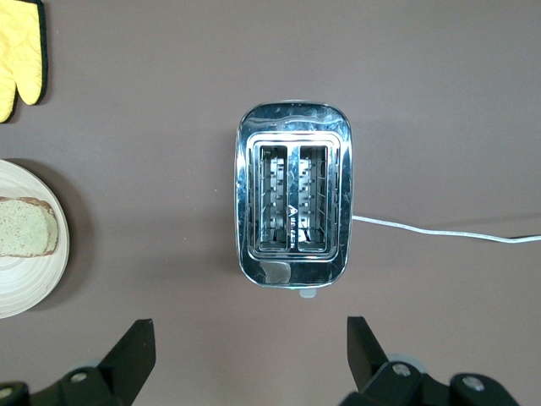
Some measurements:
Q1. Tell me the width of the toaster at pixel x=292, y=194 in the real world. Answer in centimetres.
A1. Approx. 15.3 cm.

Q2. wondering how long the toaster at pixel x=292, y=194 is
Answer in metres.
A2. Approx. 0.245 m.

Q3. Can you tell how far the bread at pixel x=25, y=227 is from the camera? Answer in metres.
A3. Approx. 0.591 m.

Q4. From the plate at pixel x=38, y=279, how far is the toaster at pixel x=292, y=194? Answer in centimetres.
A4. Approx. 53.2 cm.

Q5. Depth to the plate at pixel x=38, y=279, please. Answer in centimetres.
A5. Approx. 61.8 cm.

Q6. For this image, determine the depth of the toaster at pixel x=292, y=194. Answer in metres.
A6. Approx. 0.430 m.

